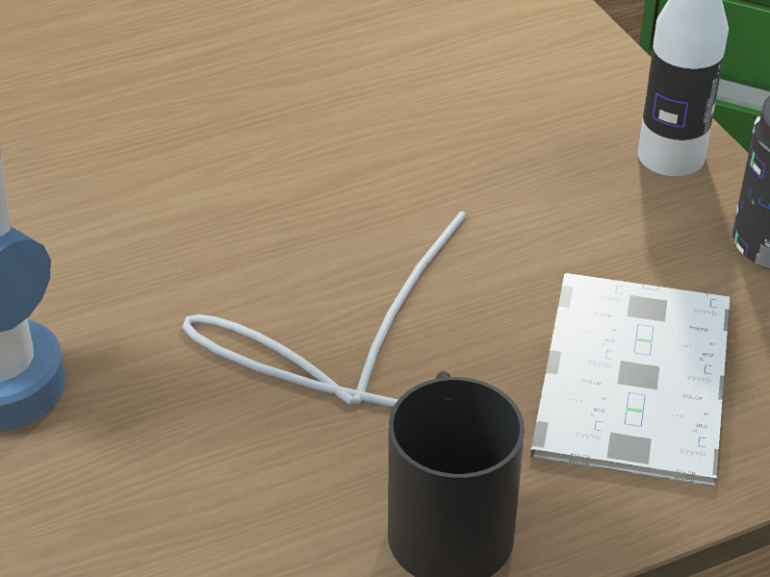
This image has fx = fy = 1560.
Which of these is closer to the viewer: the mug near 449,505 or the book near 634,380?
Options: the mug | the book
the mug
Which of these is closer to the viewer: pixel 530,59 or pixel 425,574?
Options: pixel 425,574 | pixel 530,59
pixel 425,574
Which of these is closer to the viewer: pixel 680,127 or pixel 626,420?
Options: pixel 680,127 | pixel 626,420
pixel 626,420
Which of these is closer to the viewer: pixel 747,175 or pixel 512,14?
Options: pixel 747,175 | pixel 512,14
pixel 747,175
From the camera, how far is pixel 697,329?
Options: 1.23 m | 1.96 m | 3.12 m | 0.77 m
1.23 m
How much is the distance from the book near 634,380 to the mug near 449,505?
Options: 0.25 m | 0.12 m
0.25 m
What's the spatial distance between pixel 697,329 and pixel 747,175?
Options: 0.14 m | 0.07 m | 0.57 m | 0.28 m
0.14 m
